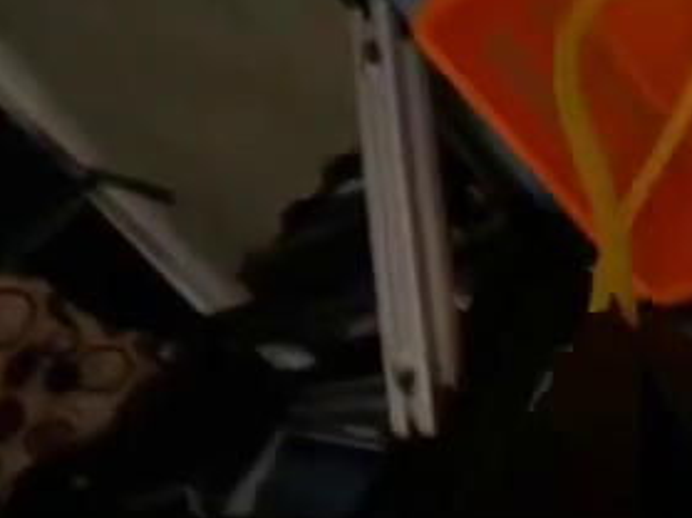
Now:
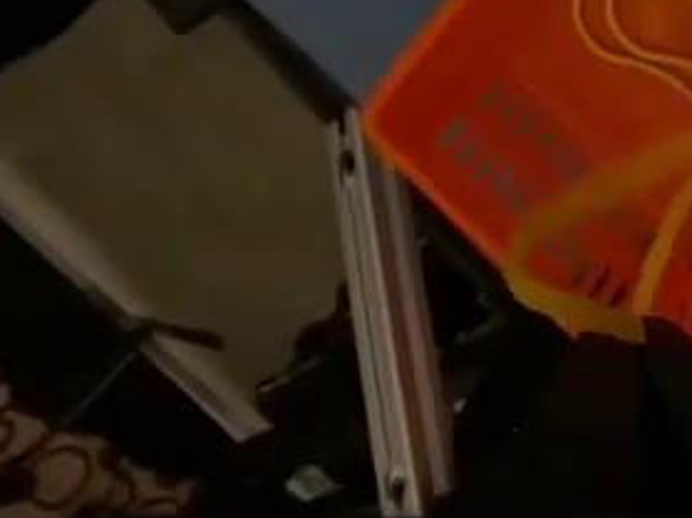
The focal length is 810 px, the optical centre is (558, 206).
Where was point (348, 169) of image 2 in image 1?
[371, 58]
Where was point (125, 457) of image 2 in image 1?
[70, 303]
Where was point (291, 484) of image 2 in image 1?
[268, 354]
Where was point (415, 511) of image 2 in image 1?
[425, 408]
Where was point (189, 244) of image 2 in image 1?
[144, 95]
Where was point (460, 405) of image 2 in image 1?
[465, 303]
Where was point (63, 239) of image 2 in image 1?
[7, 77]
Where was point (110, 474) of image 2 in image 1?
[54, 319]
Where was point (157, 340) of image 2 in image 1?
[106, 190]
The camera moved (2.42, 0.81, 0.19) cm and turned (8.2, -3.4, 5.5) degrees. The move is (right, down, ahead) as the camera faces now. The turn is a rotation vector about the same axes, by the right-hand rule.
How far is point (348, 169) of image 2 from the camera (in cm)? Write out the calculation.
Same point in image 1: (371, 58)
Lens distortion: small
Without the rotation = (371, 58) rotated by (-8.2, 3.4, -5.5) degrees = (416, 192)
Parallax in x = 416 - 348 = 68 px
Pixels from centre = 416 - 558 = -142 px
Depth = (focal length · move right - pixels from centre · move ahead) / parallax = (810 · 2.42 - (-142) · 0.19) / 68 = (1960.2 - (-26.98)) / 68 = 1987.18 / 68 = 29.2 cm
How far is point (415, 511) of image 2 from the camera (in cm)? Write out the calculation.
Same point in image 1: (425, 408)
Lens distortion: small
Without the rotation = (425, 408) rotated by (-8.2, 3.4, -5.5) degrees = (495, 545)
Parallax in x = 495 - 415 = 80 px
Pixels from centre = 495 - 558 = -63 px
Depth = (focal length · move right - pixels from centre · move ahead) / parallax = (810 · 2.42 - (-63) · 0.19) / 80 = (1960.2 - (-11.97)) / 80 = 1972.17 / 80 = 24.7 cm
